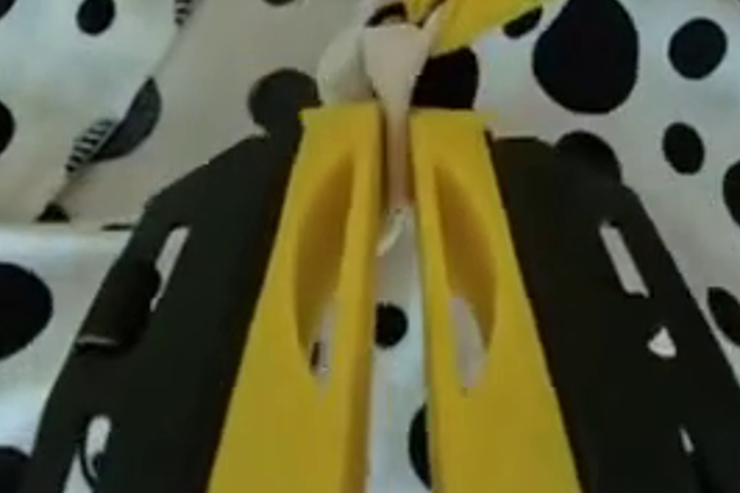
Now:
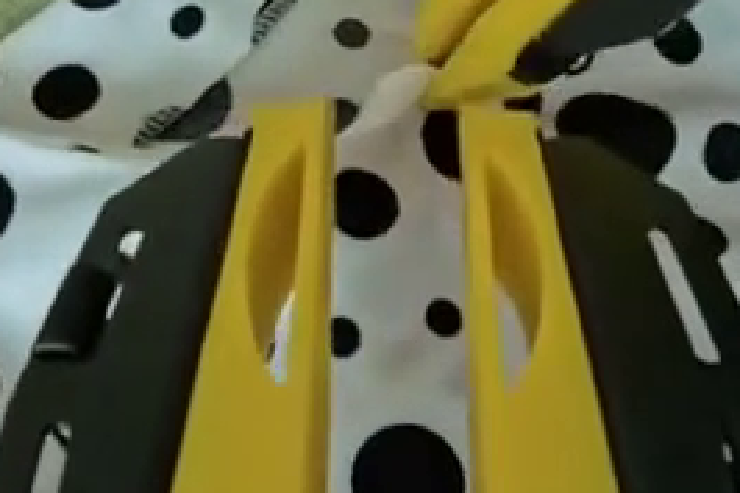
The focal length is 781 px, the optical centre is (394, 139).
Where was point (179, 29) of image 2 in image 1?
[88, 25]
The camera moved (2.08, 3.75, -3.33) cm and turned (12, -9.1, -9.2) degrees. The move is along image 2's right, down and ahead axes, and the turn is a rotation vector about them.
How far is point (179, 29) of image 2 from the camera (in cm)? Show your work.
In image 1: (88, 25)
Lens distortion: too large to triangulate
Depth by eye ≈ 23.7 cm
